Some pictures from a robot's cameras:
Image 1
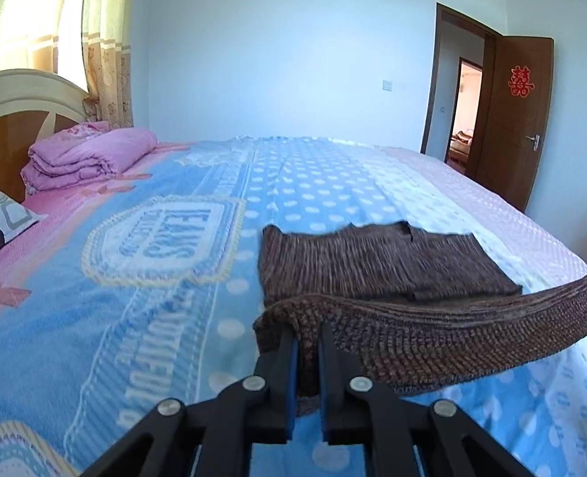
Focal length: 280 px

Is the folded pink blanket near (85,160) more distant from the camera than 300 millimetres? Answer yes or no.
Yes

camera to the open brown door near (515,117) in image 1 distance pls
1771 millimetres

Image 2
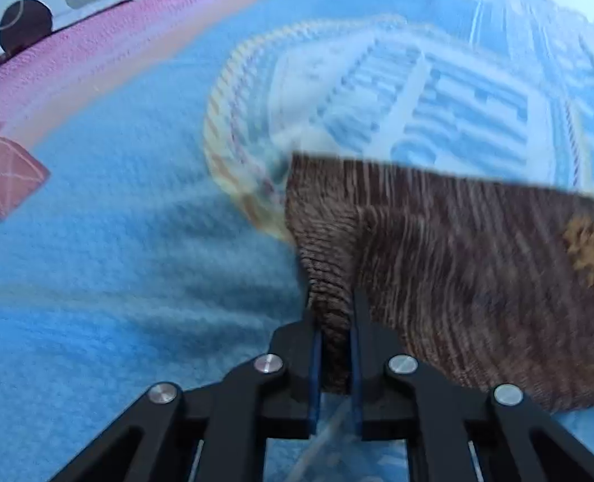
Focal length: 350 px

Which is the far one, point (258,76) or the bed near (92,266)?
Point (258,76)

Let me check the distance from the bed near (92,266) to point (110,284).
15 millimetres

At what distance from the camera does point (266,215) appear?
168 millimetres

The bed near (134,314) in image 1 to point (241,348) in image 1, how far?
142 millimetres

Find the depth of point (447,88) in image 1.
3410 millimetres

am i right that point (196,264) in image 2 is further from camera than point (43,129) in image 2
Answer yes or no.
No

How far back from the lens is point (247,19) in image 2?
304 millimetres

